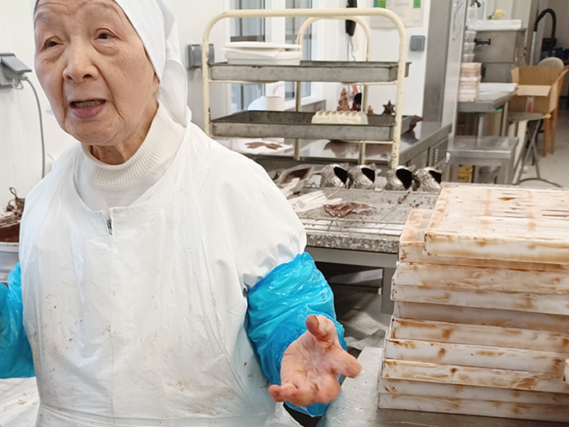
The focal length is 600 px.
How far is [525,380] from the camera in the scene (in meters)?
1.01

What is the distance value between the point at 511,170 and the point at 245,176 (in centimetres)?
372

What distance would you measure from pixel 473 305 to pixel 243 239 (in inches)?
16.1

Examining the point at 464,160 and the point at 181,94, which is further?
the point at 464,160

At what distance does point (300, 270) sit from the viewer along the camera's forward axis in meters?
1.04

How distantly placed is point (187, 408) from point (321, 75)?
1.68 meters

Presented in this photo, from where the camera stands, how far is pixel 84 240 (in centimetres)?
102

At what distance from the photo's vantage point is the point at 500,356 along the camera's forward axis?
1.02 meters

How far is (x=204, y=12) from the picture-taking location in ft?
10.6

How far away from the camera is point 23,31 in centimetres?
203

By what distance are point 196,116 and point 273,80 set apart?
998mm

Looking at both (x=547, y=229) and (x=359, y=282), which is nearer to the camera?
(x=547, y=229)

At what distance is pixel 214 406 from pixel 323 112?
1.80 meters

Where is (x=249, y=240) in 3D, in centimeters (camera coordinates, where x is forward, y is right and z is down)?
(104, -6, 5)

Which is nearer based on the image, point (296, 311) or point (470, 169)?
point (296, 311)

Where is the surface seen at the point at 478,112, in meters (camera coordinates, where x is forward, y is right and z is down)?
(5.11, 1.61, -0.83)

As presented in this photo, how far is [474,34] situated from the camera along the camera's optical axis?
19.4 ft

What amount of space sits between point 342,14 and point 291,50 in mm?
258

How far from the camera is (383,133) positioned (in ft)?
7.81

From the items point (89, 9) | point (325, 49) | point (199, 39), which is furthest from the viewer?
point (325, 49)

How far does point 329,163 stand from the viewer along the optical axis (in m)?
2.95

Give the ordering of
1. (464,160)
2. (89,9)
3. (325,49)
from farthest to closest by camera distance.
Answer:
(325,49)
(464,160)
(89,9)

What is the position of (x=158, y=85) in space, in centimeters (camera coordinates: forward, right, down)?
(104, -22, -22)
